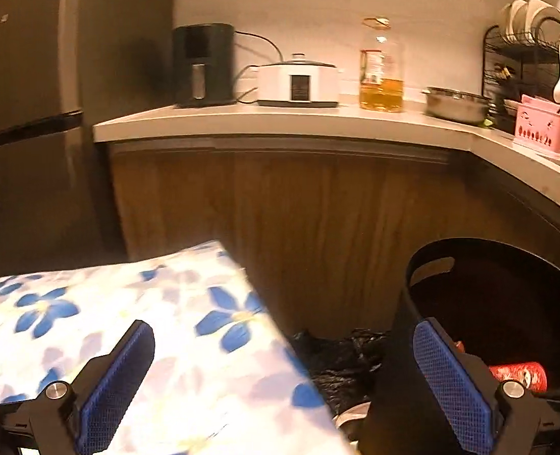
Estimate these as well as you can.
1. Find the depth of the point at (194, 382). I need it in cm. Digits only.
24.0
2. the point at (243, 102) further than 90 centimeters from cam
Yes.
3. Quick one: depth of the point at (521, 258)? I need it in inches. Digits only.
11.4
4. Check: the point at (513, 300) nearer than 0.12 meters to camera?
No.
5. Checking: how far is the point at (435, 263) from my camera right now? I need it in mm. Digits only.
333
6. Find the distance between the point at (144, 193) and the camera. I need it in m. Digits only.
0.815
